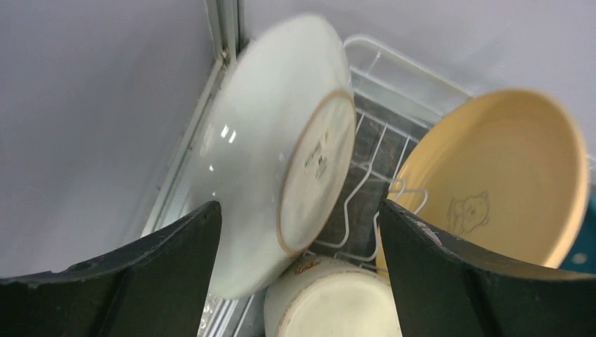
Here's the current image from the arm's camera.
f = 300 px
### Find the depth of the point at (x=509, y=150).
It's roughly 9.1 inches from the lens.

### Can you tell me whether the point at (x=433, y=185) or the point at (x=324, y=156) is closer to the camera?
Closer: the point at (x=324, y=156)

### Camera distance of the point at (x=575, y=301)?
That's 1.8 inches.

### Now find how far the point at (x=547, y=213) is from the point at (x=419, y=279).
About 4.9 inches.

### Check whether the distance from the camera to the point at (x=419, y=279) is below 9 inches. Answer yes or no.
Yes

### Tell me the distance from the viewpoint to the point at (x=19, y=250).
It's about 6.7 inches away.

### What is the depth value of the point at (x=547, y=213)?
Approximately 6.7 inches.

